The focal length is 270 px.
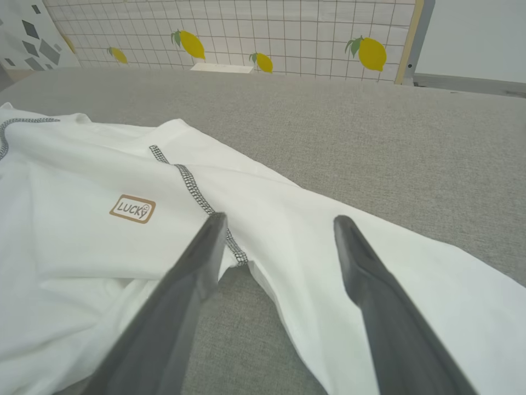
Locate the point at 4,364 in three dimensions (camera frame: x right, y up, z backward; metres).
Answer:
(-0.160, -0.104, -0.163)

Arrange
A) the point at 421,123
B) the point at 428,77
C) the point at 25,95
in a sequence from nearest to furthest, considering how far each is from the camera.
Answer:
1. the point at 421,123
2. the point at 25,95
3. the point at 428,77

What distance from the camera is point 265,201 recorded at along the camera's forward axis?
0.211 metres

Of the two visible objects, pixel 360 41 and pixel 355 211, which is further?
pixel 360 41

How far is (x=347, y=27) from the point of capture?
2.397ft

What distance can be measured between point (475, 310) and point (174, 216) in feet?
0.722

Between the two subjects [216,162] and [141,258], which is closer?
[141,258]

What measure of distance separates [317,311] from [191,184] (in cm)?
13.4

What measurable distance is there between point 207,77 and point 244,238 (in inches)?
12.04

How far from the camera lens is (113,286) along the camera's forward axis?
0.641 feet

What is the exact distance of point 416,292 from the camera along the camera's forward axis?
0.167 meters

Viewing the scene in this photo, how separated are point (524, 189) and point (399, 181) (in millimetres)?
104

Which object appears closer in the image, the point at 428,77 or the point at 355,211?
the point at 355,211

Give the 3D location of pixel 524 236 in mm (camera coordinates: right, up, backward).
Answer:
(195, -29, -192)

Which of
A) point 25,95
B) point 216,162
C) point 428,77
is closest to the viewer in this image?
point 216,162

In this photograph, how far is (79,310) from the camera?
7.21 inches

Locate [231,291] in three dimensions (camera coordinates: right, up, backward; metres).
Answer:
(-0.022, -0.065, -0.189)

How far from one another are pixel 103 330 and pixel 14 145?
0.756 feet

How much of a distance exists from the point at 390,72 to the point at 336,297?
81.1 centimetres

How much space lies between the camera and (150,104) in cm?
35.7

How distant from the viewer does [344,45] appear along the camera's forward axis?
766 mm

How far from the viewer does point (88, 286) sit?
196 millimetres

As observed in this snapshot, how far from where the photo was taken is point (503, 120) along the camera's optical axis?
0.285 metres
